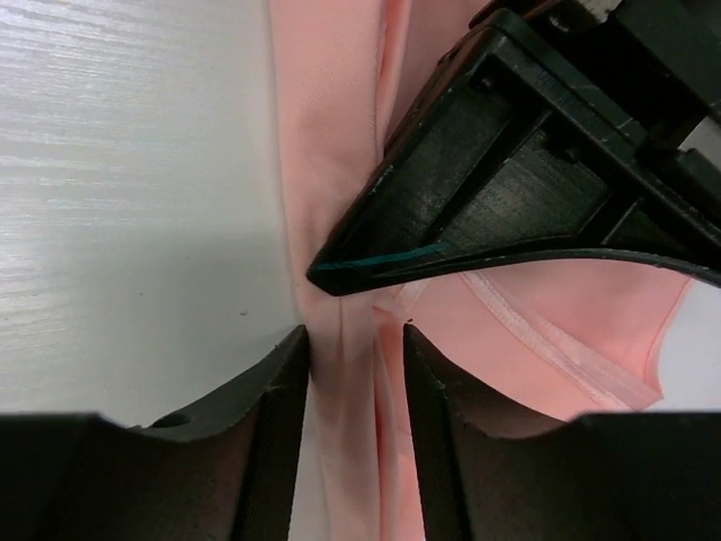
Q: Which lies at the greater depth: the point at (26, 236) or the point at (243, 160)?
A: The point at (243, 160).
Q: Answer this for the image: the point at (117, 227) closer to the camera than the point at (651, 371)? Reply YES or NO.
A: YES.
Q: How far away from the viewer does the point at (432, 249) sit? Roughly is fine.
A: About 13 cm.
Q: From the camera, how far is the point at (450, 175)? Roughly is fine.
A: About 12 cm.
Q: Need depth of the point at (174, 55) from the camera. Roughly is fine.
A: About 11 cm.
